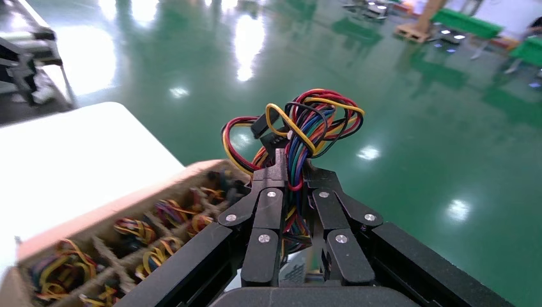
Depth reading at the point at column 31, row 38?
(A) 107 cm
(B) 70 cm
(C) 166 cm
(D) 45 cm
(A) 107 cm
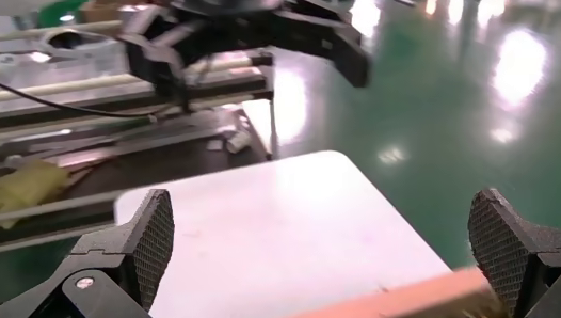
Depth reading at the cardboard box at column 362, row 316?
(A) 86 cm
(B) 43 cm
(B) 43 cm
